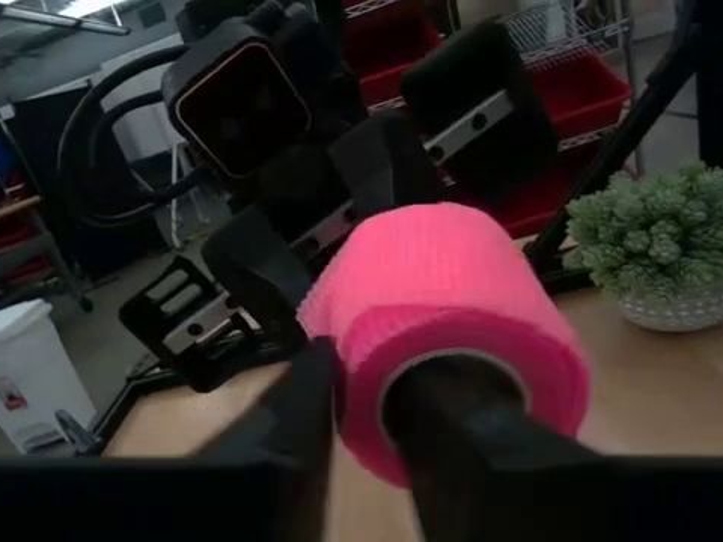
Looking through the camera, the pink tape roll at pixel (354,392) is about 0.093 meters away.
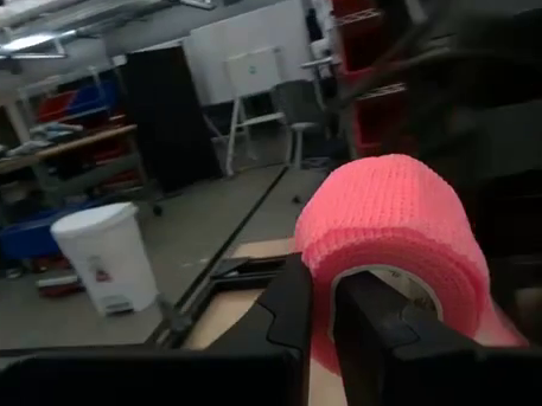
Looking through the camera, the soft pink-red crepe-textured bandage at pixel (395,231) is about 0.087 meters away.
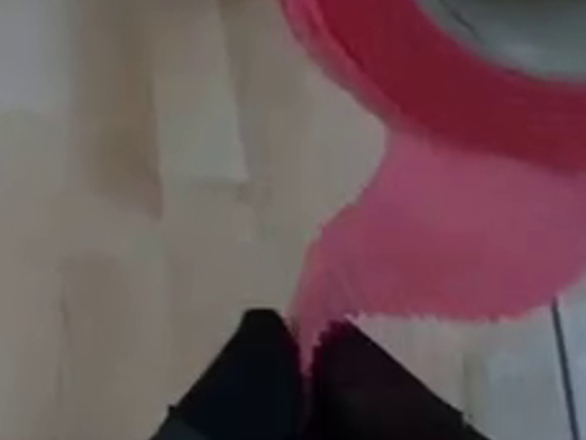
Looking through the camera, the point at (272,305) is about 0.350 meters away.
